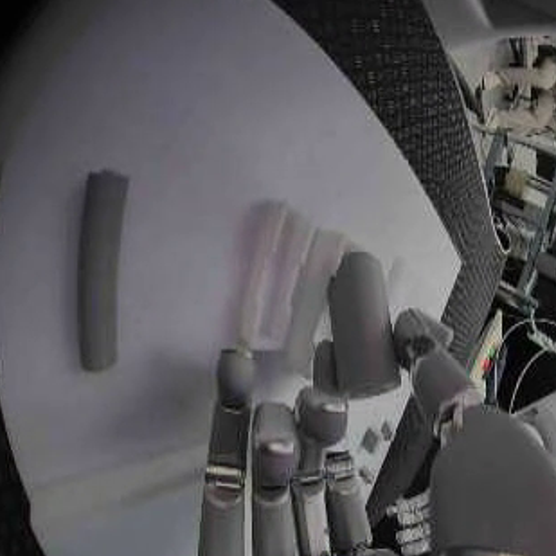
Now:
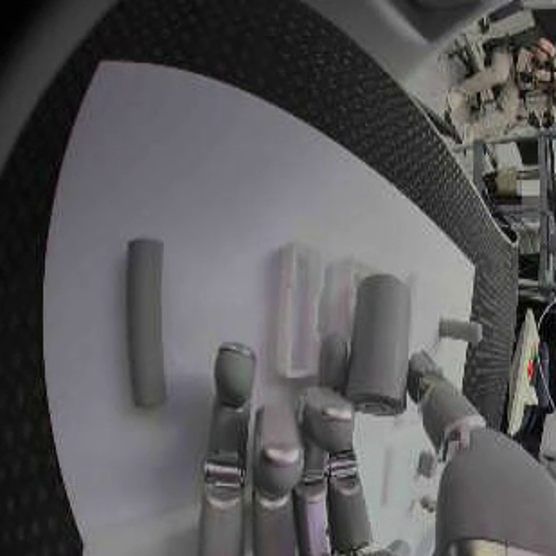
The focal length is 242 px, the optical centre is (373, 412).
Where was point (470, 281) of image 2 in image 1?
[453, 275]
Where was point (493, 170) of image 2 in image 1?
[506, 165]
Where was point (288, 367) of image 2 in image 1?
[254, 336]
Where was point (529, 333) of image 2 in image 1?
[495, 332]
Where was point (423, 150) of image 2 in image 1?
[446, 133]
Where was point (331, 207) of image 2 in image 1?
[332, 170]
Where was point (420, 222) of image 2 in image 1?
[420, 207]
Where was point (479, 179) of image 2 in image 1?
[490, 167]
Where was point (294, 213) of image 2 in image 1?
[289, 167]
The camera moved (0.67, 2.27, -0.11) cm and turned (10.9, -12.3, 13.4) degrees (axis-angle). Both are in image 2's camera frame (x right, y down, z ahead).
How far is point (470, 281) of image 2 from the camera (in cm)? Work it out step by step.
Match in image 1: (453, 275)
Lens distortion: too large to triangulate
Depth ≈ 28.8 cm
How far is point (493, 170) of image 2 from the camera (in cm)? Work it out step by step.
Match in image 1: (506, 165)
Lens distortion: too large to triangulate
Depth ≈ 91.8 cm
